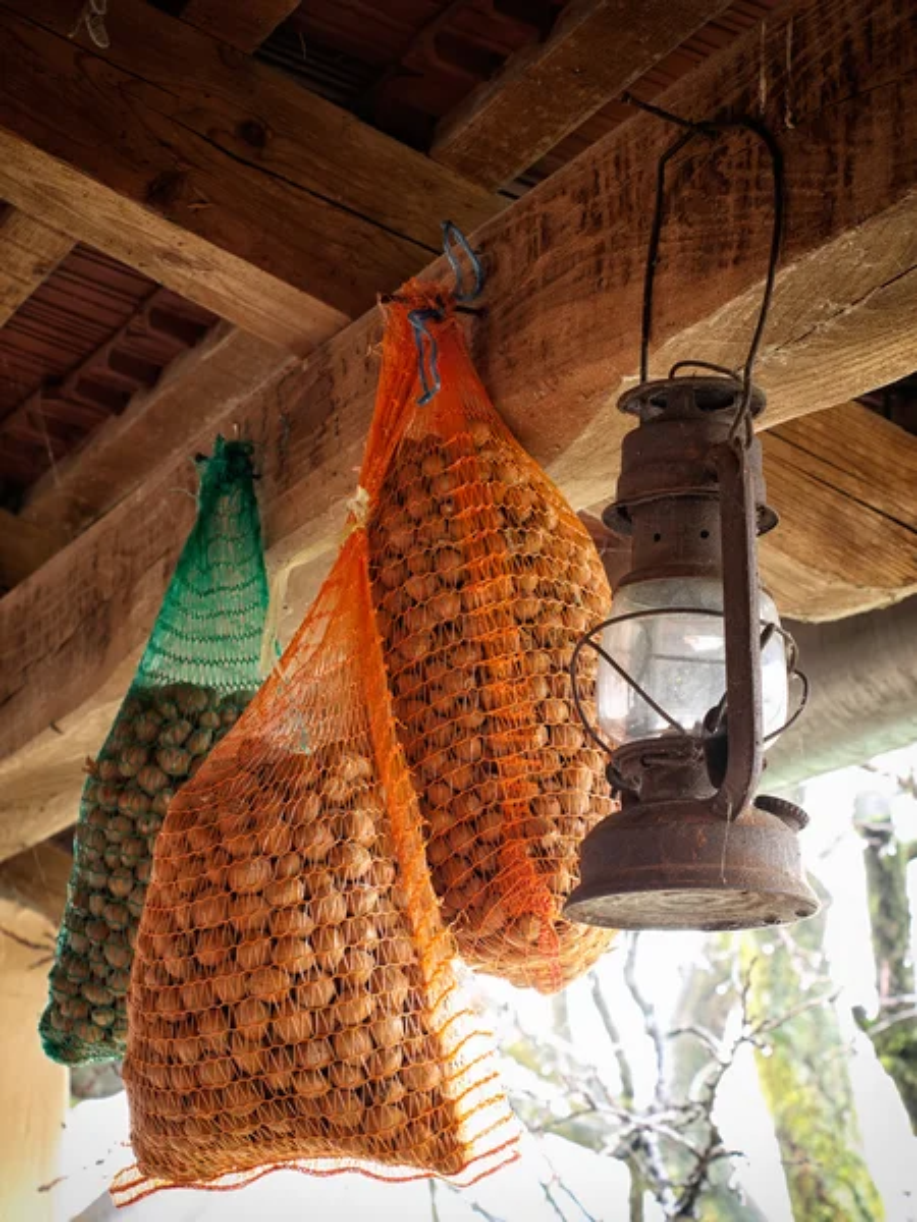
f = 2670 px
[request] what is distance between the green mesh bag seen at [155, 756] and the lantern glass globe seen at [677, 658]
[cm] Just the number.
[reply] 55
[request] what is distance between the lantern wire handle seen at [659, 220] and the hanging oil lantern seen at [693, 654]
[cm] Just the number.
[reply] 27
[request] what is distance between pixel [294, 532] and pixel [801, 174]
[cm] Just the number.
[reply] 55
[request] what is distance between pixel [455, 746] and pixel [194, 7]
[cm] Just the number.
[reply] 57
